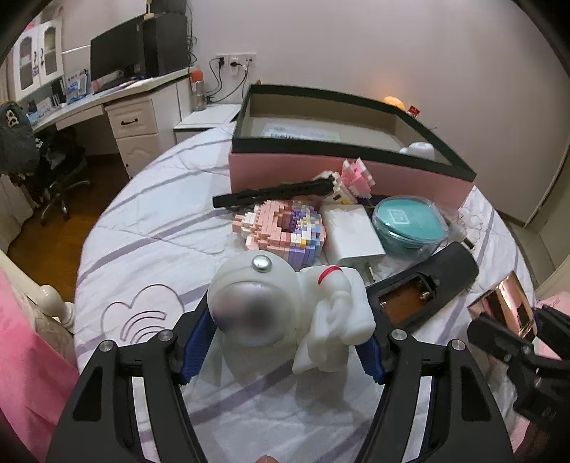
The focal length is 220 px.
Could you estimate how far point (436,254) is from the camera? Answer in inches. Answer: 6.3 inches or so.
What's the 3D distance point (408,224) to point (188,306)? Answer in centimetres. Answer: Around 16.9 centimetres.
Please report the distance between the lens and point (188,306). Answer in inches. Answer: 4.8 inches from the camera.
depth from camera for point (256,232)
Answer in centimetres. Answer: 14.4 centimetres.
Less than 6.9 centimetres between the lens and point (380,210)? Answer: no
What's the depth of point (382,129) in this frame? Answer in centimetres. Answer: Roughly 35.9 centimetres from the viewpoint.
